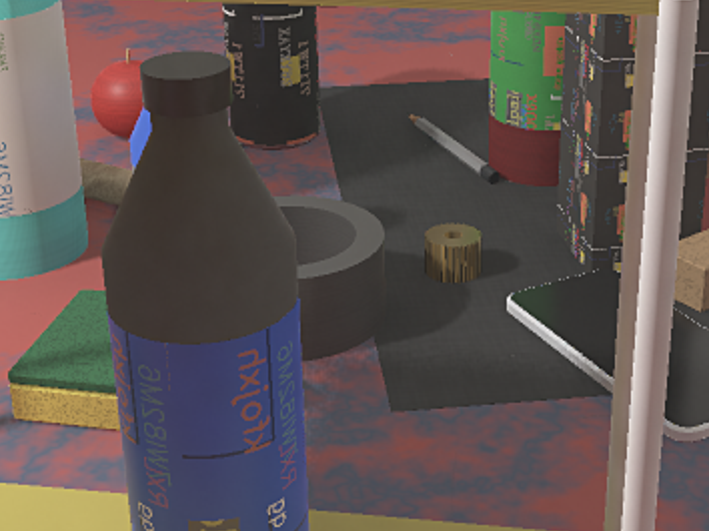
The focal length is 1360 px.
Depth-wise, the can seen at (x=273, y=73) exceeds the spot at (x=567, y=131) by 147mm.
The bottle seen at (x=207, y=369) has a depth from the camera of 461mm.
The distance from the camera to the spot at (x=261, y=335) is 465mm.
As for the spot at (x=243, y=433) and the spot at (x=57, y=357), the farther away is the spot at (x=57, y=357).
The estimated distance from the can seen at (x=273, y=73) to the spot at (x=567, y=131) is 241mm.
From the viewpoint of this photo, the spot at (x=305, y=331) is 700mm away.
